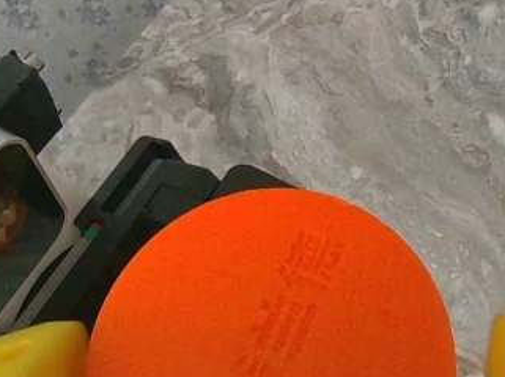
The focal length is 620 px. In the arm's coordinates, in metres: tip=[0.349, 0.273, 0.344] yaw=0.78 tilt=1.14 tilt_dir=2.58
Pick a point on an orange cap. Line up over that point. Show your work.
Orange cap: pixel (271, 354)
Spot straight below the gripper: (289, 347)
Error right in the picture: about 0.004 m
Error up in the picture: about -0.005 m
Picture right, in the arm's axes = (cos(yaw), sin(yaw)) = (cos(0.78), sin(0.78)) = (0.711, 0.703)
Picture up, in the arm's axes = (-sin(yaw), cos(yaw)) = (-0.703, 0.711)
Move = error right * picture right + error up * picture up = 0.004 * (0.711, 0.703) + (-0.005) * (-0.703, 0.711) = (0.006, -0.001) m
New position = tip + move = (0.349, 0.273) + (0.006, -0.001) = (0.355, 0.272) m
Length of the move = sqrt(0.006^2 + (-0.001)^2) = 0.006 m
Lined up before moving (within 0.02 m)? 0.006 < 0.02, so yes
